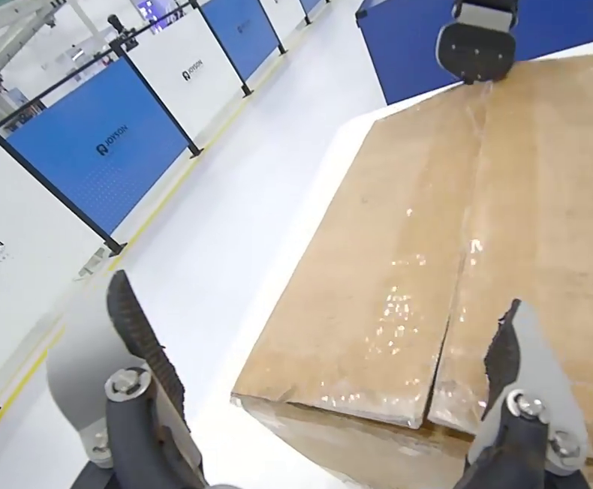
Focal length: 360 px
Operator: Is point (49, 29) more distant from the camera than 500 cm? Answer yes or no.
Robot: Yes
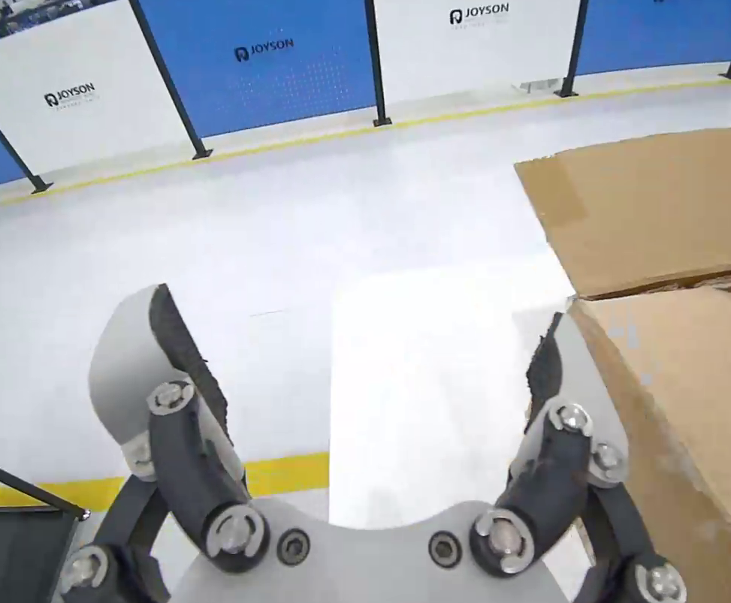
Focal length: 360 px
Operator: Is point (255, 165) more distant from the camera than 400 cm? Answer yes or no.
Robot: No
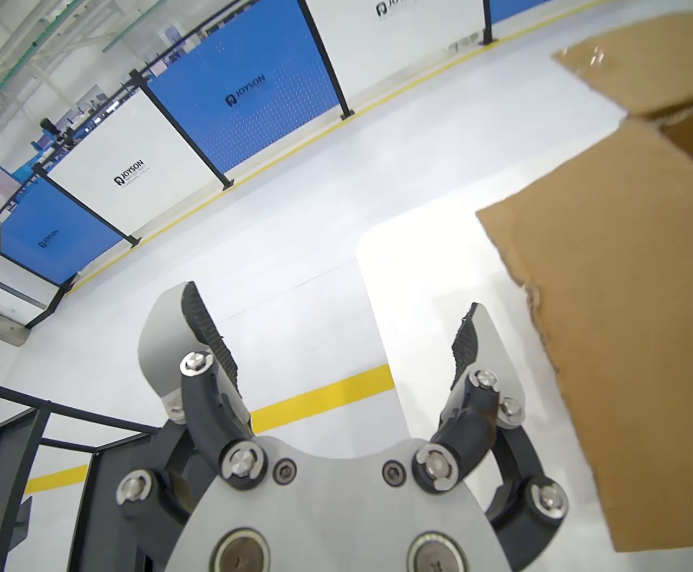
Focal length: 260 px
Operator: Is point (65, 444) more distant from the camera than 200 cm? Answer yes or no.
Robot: No
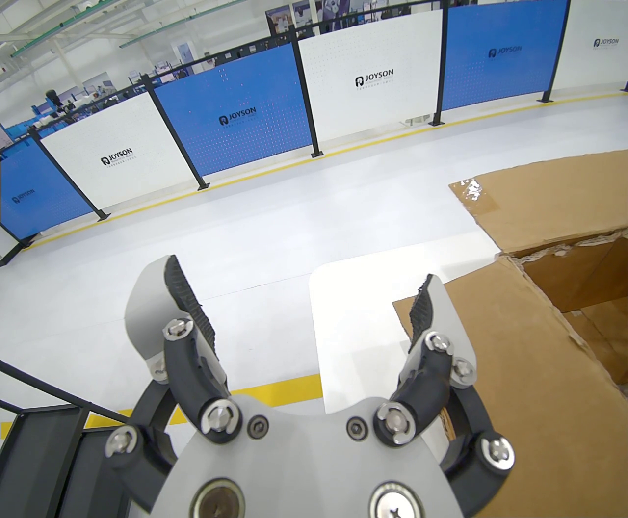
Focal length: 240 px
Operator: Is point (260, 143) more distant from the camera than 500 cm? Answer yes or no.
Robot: No
